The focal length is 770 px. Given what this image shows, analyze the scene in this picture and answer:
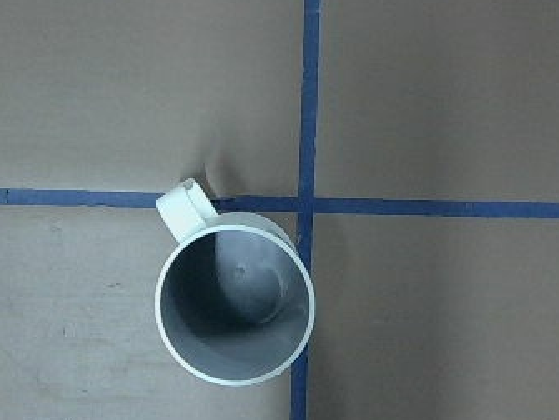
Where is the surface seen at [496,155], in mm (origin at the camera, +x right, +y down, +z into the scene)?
(136, -34, 489)

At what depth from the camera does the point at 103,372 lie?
0.50 meters

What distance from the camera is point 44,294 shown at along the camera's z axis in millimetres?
490

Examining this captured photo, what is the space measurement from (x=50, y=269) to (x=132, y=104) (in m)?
0.12

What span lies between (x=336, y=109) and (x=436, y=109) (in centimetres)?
6.2

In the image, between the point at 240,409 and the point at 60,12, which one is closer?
the point at 60,12

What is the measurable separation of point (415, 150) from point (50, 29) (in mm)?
241

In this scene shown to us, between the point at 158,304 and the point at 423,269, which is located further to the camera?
the point at 423,269

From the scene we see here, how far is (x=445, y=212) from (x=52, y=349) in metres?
0.27

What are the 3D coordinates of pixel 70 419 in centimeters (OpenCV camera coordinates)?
(-13.5, 13.5, 50.0)

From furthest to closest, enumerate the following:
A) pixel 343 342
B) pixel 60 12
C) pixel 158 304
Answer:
pixel 343 342, pixel 60 12, pixel 158 304

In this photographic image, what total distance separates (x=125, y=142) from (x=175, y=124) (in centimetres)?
3.4

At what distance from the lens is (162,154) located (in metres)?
0.48

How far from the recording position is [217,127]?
482 millimetres

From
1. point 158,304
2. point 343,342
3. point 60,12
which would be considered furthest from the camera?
point 343,342

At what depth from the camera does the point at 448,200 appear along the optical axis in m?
0.49

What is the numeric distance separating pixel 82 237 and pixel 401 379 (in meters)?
0.22

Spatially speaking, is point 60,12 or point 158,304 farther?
point 60,12

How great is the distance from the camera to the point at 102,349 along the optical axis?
0.50 meters

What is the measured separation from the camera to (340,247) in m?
0.49

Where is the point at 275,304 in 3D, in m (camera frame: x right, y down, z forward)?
(-0.003, 0.060, 0.495)

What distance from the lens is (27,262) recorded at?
1.598 ft

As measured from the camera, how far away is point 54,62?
473 mm
